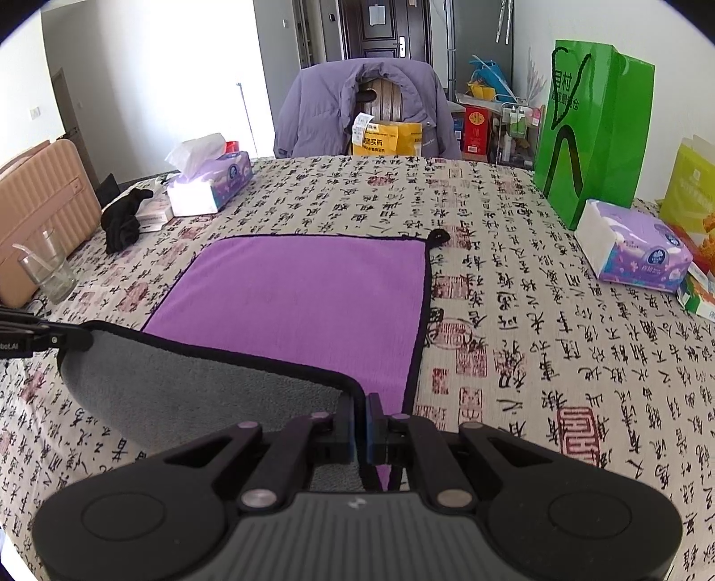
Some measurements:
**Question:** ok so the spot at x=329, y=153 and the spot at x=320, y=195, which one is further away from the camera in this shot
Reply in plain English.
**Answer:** Farther: the spot at x=329, y=153

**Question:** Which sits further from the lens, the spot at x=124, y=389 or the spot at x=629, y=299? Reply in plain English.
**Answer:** My answer is the spot at x=629, y=299.

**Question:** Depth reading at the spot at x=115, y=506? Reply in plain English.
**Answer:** Around 43 mm.

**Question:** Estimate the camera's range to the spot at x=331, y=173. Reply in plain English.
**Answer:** About 554 mm from the camera.

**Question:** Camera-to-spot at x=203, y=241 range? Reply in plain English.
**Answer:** That's 435 mm.

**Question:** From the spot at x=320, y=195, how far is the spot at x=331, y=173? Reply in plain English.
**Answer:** It's about 92 mm.

